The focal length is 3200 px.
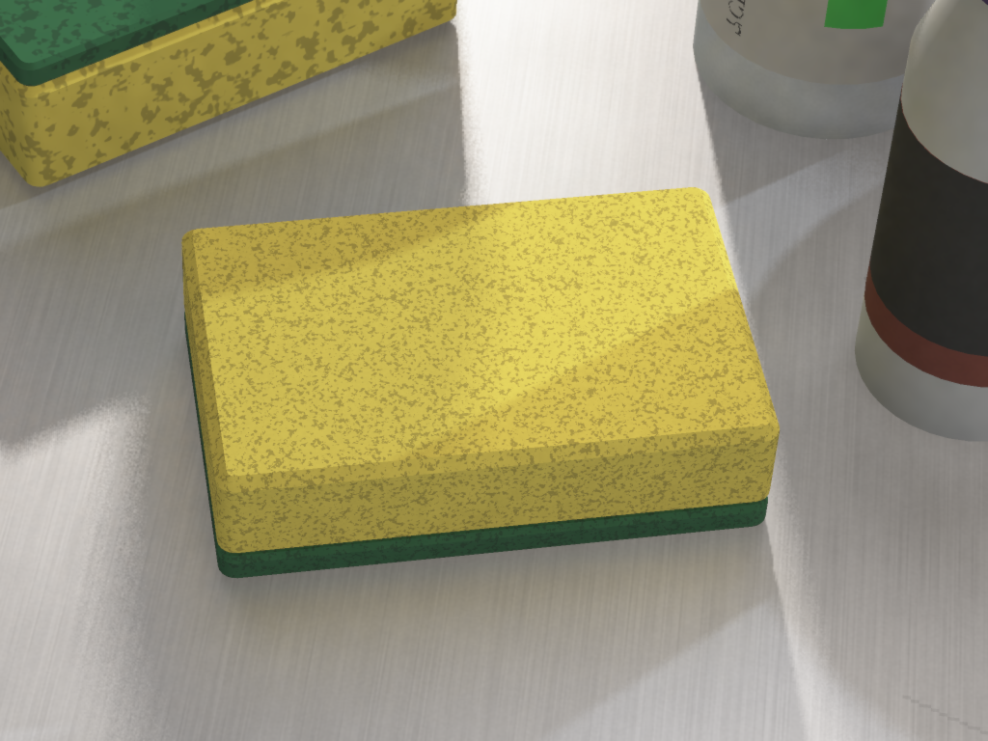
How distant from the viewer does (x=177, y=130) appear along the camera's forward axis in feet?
2.108

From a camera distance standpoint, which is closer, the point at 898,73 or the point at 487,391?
the point at 487,391

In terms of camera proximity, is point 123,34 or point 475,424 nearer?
point 475,424

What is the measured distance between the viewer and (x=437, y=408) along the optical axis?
0.562 metres

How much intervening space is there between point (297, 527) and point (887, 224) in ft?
0.394

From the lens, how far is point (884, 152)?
2.136ft

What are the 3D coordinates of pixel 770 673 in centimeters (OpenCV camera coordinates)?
(4.8, 5.3, 55.9)

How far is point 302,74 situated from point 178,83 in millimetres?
31

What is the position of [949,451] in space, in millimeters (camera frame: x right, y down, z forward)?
(85, 15, 596)

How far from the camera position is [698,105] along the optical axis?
0.658 meters

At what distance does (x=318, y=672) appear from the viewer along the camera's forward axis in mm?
554

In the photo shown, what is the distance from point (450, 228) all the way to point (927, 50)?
0.319 feet

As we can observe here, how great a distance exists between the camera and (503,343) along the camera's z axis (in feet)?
1.882

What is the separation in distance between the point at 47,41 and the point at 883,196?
0.532 feet

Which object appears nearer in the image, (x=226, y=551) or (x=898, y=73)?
(x=226, y=551)

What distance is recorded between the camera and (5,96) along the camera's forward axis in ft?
2.038

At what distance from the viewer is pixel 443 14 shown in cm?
66.7
